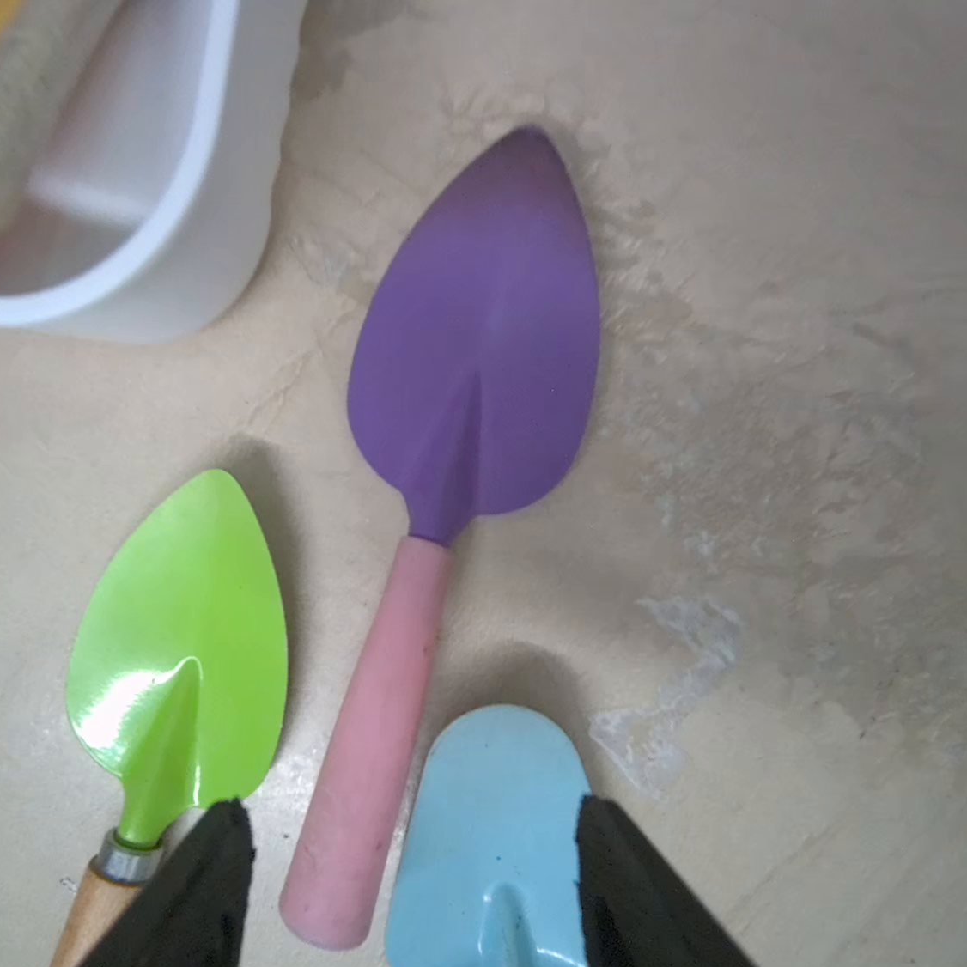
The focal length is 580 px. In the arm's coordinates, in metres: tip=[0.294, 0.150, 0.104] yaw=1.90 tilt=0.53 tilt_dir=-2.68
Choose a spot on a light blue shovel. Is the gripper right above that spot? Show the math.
Light blue shovel: at (485, 942)
Spot straight below the gripper: (434, 697)
Gap right in the image ≈ 0.017 m
Gap up in the image ≈ -0.071 m
Image right, in the arm's axes = (cos(yaw), sin(yaw)) = (cos(1.90), sin(1.90)) = (-0.323, 0.946)
Image up, in the arm's axes = (-sin(yaw), cos(yaw)) = (-0.946, -0.323)
Move = gap right × image right + gap up × image up = 0.017 × (-0.323, 0.946) + (-0.071) × (-0.946, -0.323) = (0.062, 0.039) m
Goal = tip + move = (0.294, 0.150) + (0.062, 0.039) = (0.356, 0.189) m
Distance to move = √(0.062² + 0.039²) = 0.073 m
Lined up (within 0.02 m)? 0.073 ≥ 0.02, so no
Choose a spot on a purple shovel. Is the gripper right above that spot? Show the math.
Purple shovel: at (474, 370)
Spot straight below the gripper: (434, 697)
Gap right in the image ≈ 0.013 m
Gap up in the image ≈ 0.096 m
Image right, in the arm's axes = (cos(yaw), sin(yaw)) = (cos(1.90), sin(1.90)) = (-0.323, 0.946)
Image up, in the arm's axes = (-sin(yaw), cos(yaw)) = (-0.946, -0.323)
Move = gap right × image right + gap up × image up = 0.013 × (-0.323, 0.946) + 0.096 × (-0.946, -0.323) = (-0.095, -0.019) m
Goal = tip + move = (0.294, 0.150) + (-0.095, -0.019) = (0.199, 0.131) m
Distance to move = √((-0.095)² + (-0.019)²) = 0.097 m
Lined up (within 0.02 m)? 0.097 ≥ 0.02, so no
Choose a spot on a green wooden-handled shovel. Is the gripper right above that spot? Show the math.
Green wooden-handled shovel: at (176, 684)
Spot straight below the gripper: (434, 697)
Gap right in the image ≈ -0.085 m
Gap up in the image ≈ 0.002 m
Image right, in the arm's axes = (cos(yaw), sin(yaw)) = (cos(1.90), sin(1.90)) = (-0.323, 0.946)
Image up, in the arm's axes = (-sin(yaw), cos(yaw)) = (-0.946, -0.323)
Move = gap right × image right + gap up × image up = -0.085 × (-0.323, 0.946) + 0.002 × (-0.946, -0.323) = (0.026, -0.081) m
Goal = tip + move = (0.294, 0.150) + (0.026, -0.081) = (0.320, 0.069) m
Distance to move = √(0.026² + (-0.081)²) = 0.085 m
Lined up (within 0.02 m)? 0.085 ≥ 0.02, so no
